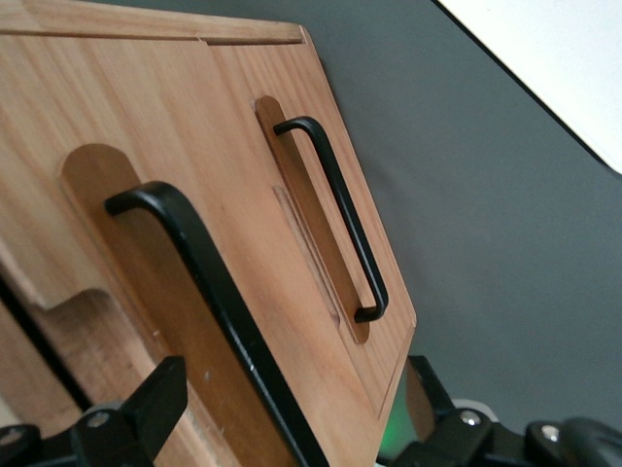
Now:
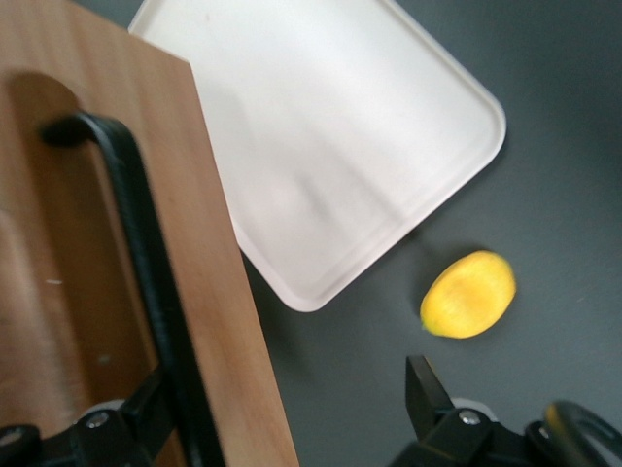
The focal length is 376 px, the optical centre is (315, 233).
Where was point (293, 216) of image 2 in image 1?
out of view
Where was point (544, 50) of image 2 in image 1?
out of view
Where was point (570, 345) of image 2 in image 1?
out of view
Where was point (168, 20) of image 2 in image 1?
out of view
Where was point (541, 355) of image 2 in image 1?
out of view
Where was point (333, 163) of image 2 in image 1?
out of view
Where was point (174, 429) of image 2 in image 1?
on the gripper
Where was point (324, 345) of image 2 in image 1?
out of view
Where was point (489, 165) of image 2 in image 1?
out of view
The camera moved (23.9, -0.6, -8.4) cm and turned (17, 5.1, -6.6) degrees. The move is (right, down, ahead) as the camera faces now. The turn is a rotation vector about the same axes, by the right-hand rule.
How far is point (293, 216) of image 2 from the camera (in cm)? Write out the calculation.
Match in image 1: out of view, so can't triangulate
Depth by eye ≈ 38.7 cm
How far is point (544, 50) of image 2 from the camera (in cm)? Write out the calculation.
Match in image 1: out of view, so can't triangulate
Depth by eye ≈ 29.3 cm
